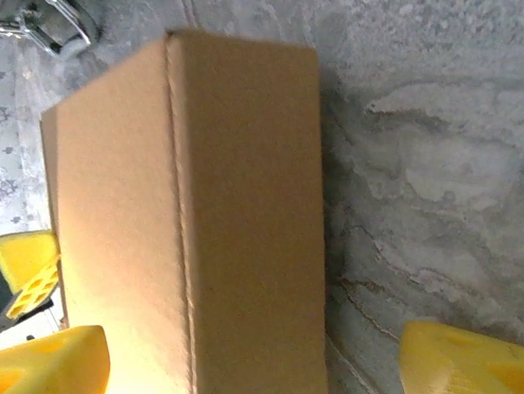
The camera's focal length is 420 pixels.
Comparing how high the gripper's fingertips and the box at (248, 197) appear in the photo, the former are lower.
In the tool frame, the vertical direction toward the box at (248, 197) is up.
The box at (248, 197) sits 0.03 meters from the gripper's fingertips.
